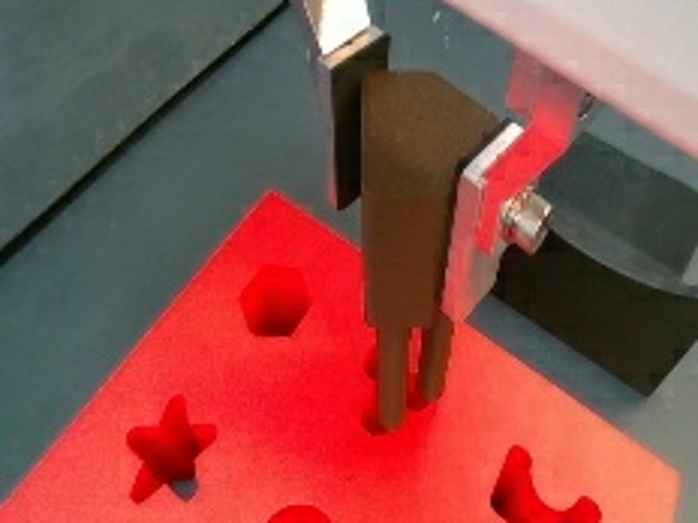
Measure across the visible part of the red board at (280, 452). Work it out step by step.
Physical span ≈ 25.4 cm
Edges: (49, 452), (648, 452)
Span in the image = 648 - 49 = 599 px
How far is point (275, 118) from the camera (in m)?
0.363
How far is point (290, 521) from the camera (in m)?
0.197
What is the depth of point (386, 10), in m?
0.434
